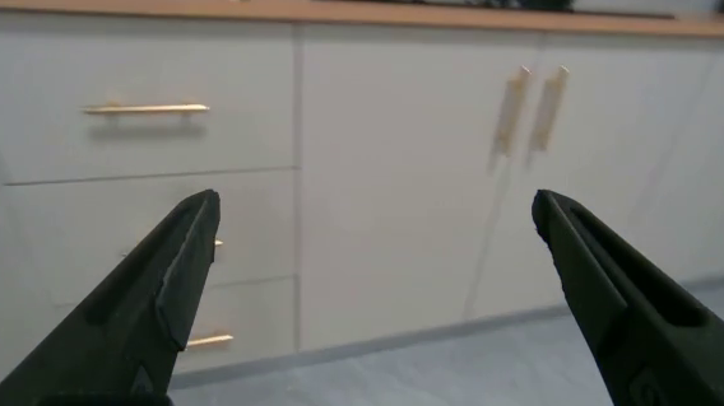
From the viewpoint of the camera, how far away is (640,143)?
0.944m

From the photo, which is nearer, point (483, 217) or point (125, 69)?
point (125, 69)

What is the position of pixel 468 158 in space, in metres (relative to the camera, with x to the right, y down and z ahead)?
(0.204, -0.086, 0.813)

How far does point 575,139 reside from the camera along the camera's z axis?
0.875 metres

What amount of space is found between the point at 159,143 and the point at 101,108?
0.287 ft

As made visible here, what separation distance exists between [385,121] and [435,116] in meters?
0.093

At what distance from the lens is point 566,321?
1.192 m

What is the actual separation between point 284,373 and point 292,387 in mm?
43

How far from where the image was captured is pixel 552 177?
91.3 centimetres

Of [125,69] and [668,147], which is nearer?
[125,69]

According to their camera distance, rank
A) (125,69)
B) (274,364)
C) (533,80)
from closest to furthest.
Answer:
(125,69) → (533,80) → (274,364)

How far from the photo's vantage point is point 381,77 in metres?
0.665

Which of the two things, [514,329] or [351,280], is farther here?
[514,329]

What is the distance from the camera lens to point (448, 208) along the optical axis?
34.22 inches

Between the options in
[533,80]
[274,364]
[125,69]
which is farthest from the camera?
[274,364]

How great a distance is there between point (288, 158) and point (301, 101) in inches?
3.90

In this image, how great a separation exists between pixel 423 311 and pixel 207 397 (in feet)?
1.774

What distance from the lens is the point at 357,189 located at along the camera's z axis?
0.768m

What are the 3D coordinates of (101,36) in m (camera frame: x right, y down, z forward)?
(-0.325, -0.208, 0.509)

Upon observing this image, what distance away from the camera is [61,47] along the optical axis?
502 millimetres

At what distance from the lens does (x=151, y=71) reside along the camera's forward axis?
55.1cm

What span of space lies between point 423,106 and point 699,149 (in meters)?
0.768

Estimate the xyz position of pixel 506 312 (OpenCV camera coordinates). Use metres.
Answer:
(0.399, 0.304, 1.161)
